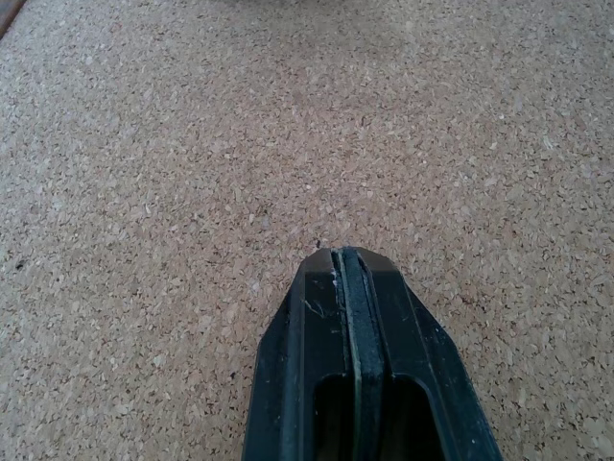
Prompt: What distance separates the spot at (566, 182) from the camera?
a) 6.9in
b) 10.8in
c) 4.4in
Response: c

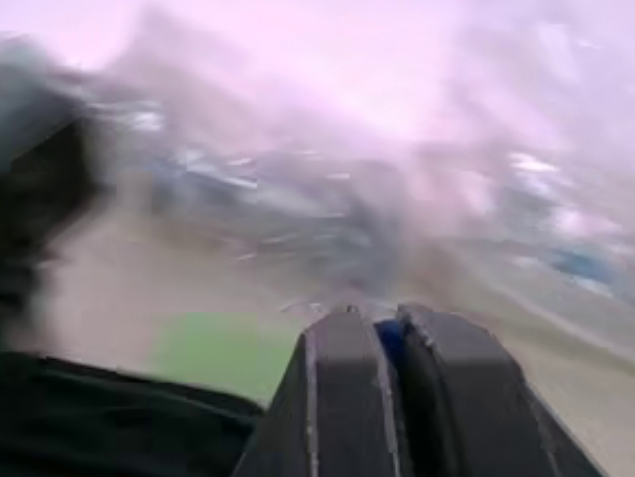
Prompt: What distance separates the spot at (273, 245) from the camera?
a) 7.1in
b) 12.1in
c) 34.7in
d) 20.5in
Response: d

